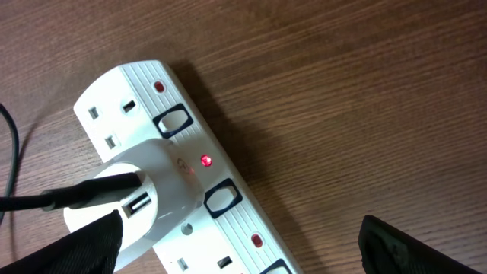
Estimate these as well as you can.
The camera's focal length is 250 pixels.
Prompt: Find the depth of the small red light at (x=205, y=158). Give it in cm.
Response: Relative to the camera, the small red light at (x=205, y=158) sits at a depth of 14.9 cm.

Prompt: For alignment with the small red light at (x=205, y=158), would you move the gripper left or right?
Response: To grasp the small red light at (x=205, y=158), the jaws have to slide left.

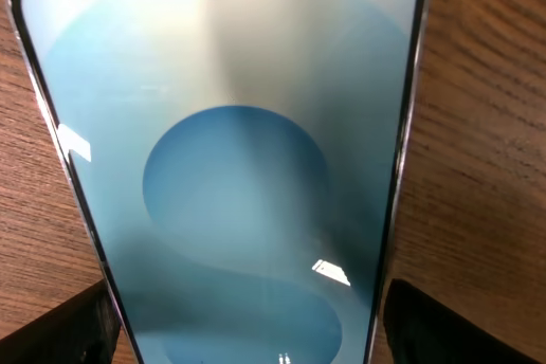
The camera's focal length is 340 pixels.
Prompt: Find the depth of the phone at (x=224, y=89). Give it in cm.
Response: Relative to the camera, the phone at (x=224, y=89) sits at a depth of 6.9 cm.

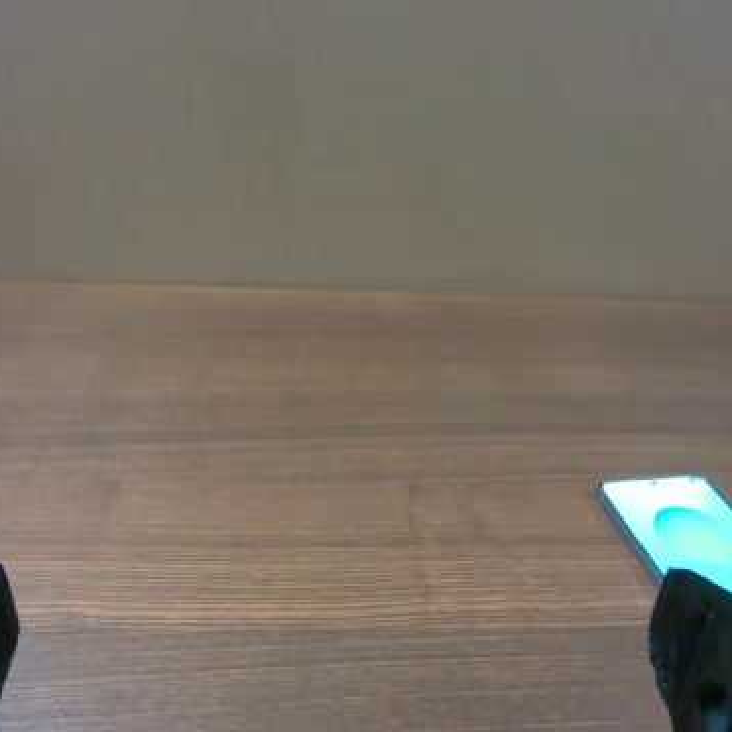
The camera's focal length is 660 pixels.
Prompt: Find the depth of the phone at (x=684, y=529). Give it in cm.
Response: Relative to the camera, the phone at (x=684, y=529) sits at a depth of 35.4 cm.

